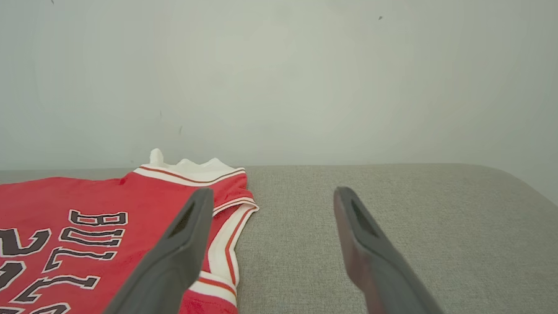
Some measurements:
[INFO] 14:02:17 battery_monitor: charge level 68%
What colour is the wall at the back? Pale grey or off-white
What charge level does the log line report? 68%
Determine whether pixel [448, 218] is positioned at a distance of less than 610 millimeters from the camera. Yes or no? Yes.
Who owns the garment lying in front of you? I can't tell from the photo who owns it.
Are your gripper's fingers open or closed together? They are open, with a gap between them.
